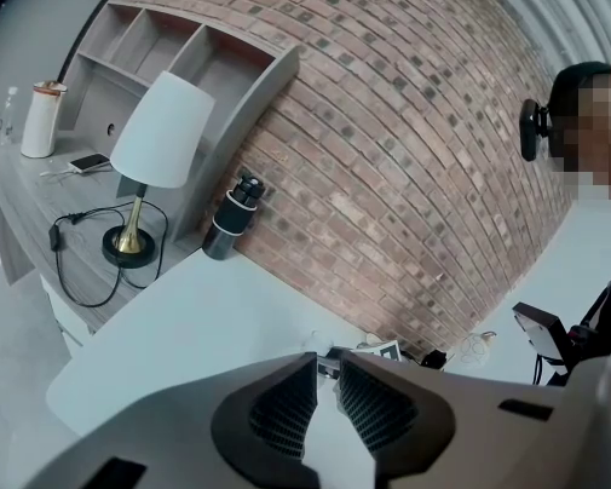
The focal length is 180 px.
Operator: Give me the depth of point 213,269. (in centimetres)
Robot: 49.1 centimetres.
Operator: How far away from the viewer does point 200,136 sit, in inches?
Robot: 12.5 inches.
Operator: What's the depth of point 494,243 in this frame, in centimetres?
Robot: 55.9 centimetres.
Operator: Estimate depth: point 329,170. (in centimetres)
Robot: 53.5 centimetres.
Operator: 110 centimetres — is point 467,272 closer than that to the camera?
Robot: Yes.
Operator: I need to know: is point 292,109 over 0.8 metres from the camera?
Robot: No.
